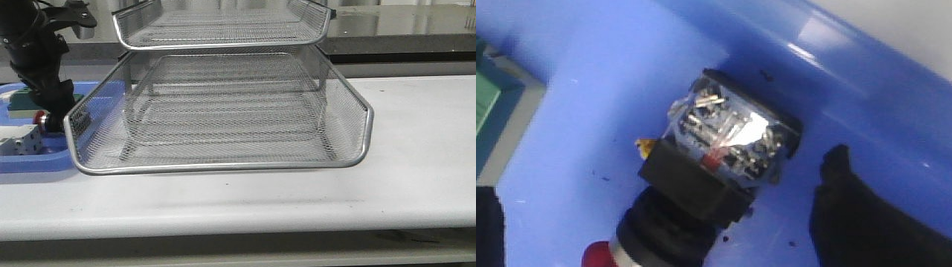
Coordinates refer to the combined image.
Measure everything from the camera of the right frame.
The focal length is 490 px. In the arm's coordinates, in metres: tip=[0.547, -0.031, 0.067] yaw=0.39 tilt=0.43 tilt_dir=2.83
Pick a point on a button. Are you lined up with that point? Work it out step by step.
Button: pixel (686, 208)
Where the gripper would land: (677, 219)
Offset right in the image ≈ 0.002 m
Offset up in the image ≈ 0.003 m
Image right, in the arm's axes = (cos(yaw), sin(yaw)) = (cos(0.39), sin(0.39)) = (0.925, 0.380)
Image up, in the arm's axes = (-sin(yaw), cos(yaw)) = (-0.380, 0.925)
Move = offset right × image right + offset up × image up = 0.002 × (0.925, 0.380) + 0.003 × (-0.380, 0.925) = (0.001, 0.004) m
Target = tip + move = (0.547, -0.031) + (0.001, 0.004) = (0.548, -0.027) m
Distance to move = √(0.001² + 0.004²) = 0.004 m
Lined up (within 0.02 m)? 0.004 < 0.02, so yes
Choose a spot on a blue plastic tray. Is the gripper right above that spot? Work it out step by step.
Blue plastic tray: pixel (588, 18)
Where the gripper would land: (677, 219)
Offset right in the image ≈ -0.041 m
Offset up in the image ≈ 0.058 m
Image right, in the arm's axes = (cos(yaw), sin(yaw)) = (cos(0.39), sin(0.39)) = (0.925, 0.380)
Image up, in the arm's axes = (-sin(yaw), cos(yaw)) = (-0.380, 0.925)
Move = offset right × image right + offset up × image up = -0.041 × (0.925, 0.380) + 0.058 × (-0.380, 0.925) = (-0.060, 0.038) m
Target = tip + move = (0.547, -0.031) + (-0.060, 0.038) = (0.487, 0.007) m
Distance to move = √((-0.060)² + 0.038²) = 0.071 m
Lined up (within 0.02 m)? 0.071 ≥ 0.02, so no
